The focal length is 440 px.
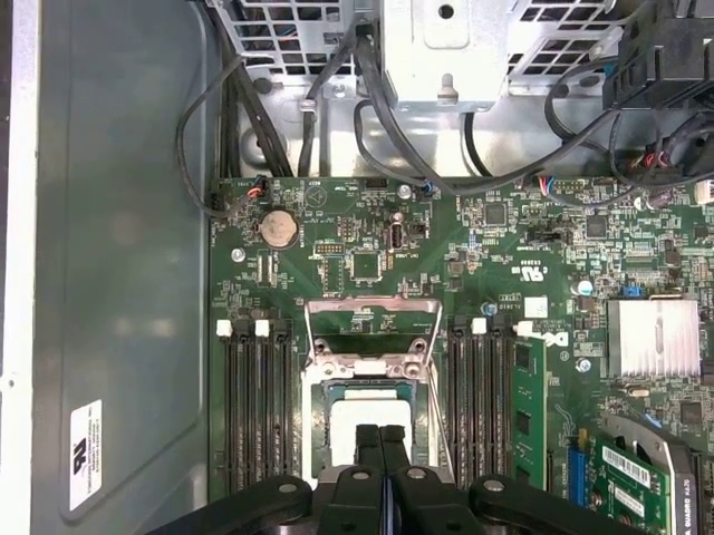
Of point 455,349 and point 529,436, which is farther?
point 455,349

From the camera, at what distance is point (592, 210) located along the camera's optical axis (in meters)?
0.252

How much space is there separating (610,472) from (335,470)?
16.6 centimetres

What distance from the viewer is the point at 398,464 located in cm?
12.3

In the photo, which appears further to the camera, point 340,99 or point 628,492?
point 340,99

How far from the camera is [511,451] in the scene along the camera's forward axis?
24.1 cm

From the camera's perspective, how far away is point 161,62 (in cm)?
19.3

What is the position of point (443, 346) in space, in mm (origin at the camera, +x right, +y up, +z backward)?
(50, -41, -248)

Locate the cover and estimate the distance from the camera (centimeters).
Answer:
(369, 303), 24.6 centimeters

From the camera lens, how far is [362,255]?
9.87 inches

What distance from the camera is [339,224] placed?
9.90 inches

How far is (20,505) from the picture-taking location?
0.329 ft

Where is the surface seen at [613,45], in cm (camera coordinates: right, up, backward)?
(13.3, 11.7, -22.6)

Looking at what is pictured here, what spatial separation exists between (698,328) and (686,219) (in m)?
0.062

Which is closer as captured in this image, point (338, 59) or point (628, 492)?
point (628, 492)

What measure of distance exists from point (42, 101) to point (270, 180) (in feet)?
0.481

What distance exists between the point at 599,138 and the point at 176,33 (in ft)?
0.768

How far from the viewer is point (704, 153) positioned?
0.819 ft

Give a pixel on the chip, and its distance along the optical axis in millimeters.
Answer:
(368, 415), 239 millimeters
